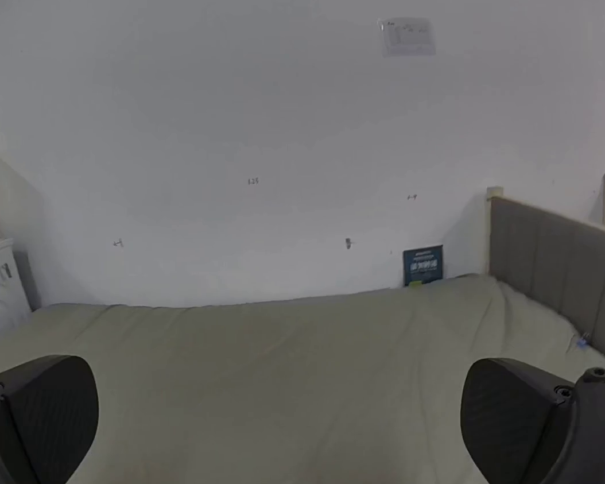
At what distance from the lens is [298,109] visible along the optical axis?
1145mm

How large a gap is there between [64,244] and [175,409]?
110.9 cm

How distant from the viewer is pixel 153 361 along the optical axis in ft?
2.866

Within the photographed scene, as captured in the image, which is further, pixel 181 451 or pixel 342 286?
pixel 342 286

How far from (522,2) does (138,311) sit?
2.189 metres

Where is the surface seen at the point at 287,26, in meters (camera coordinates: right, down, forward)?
(-0.045, -0.815, 1.052)

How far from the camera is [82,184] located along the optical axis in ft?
3.988

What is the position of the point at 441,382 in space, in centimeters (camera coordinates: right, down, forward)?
(32.6, 33.2, 68.2)

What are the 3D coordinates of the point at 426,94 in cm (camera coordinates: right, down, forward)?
(49.6, -56.2, 112.7)

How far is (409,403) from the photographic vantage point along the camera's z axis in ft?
2.106

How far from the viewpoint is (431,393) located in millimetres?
655

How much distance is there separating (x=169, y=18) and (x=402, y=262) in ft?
4.563

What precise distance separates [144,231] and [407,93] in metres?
1.210

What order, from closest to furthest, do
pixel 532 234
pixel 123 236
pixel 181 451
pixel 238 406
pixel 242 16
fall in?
pixel 181 451, pixel 238 406, pixel 532 234, pixel 242 16, pixel 123 236

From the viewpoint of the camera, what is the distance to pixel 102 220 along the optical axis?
49.64 inches

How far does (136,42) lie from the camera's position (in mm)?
1054

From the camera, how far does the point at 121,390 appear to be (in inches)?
28.76

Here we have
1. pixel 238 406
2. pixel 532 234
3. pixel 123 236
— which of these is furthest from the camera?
pixel 123 236

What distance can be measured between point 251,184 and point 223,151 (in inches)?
6.60

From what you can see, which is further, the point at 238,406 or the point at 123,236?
the point at 123,236

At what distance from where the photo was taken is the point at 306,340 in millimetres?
959

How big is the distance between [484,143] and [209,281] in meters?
1.285

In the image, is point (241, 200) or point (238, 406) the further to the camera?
point (241, 200)
